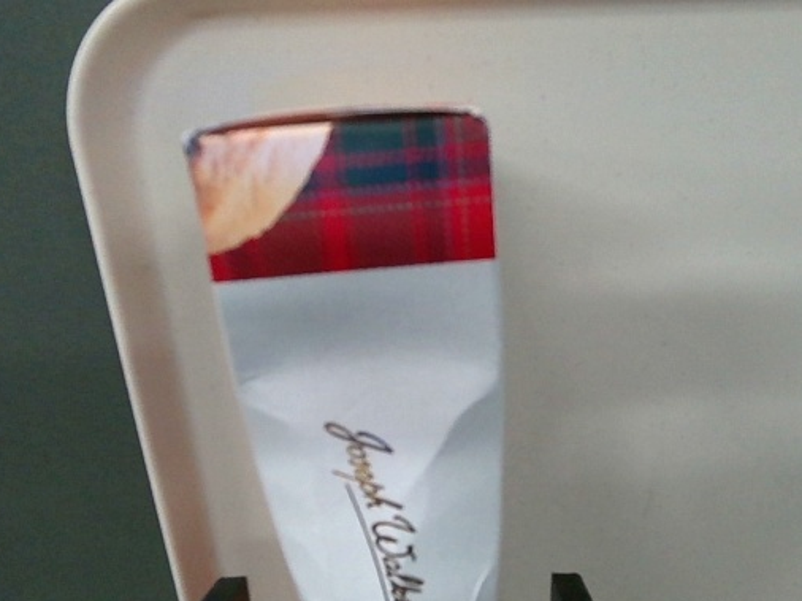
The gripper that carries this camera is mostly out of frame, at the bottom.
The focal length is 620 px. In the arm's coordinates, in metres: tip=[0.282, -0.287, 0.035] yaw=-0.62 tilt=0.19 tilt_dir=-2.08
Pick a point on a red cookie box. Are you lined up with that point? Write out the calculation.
Red cookie box: pixel (365, 428)
Where the gripper would land: (394, 585)
Gap right in the picture ≈ 0.000 m
Gap up in the picture ≈ 0.062 m
Picture right, in the arm's axes = (cos(yaw), sin(yaw)) = (cos(-0.62), sin(-0.62)) = (0.814, -0.581)
Picture up, in the arm's axes = (-sin(yaw), cos(yaw)) = (0.581, 0.814)
Move = gap right * picture right + gap up * picture up = 0.000 * (0.814, -0.581) + 0.062 * (0.581, 0.814) = (0.036, 0.050) m
Target = tip + move = (0.282, -0.287) + (0.036, 0.050) = (0.318, -0.237) m
Length of the move = sqrt(0.036^2 + 0.050^2) = 0.062 m
Lined up (within 0.02 m)? 0.062 >= 0.02, so no
